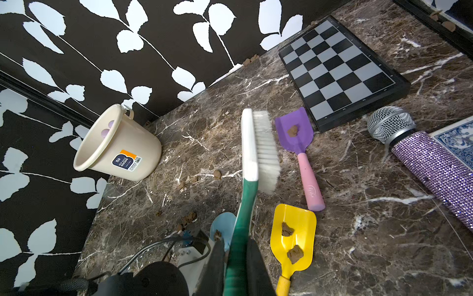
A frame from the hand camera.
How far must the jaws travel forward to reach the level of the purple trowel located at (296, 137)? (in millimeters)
I'd say 261 mm.
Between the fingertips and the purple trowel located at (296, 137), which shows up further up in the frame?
The purple trowel located at (296, 137) is further up in the frame.
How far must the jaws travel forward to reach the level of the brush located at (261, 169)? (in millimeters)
I'd say 41 mm.
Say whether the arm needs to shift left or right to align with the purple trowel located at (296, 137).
Looks like right.
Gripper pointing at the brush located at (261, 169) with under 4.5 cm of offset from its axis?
yes
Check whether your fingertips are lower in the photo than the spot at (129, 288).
No.
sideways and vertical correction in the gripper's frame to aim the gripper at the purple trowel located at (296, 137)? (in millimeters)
Move 127 mm right and 41 mm down.
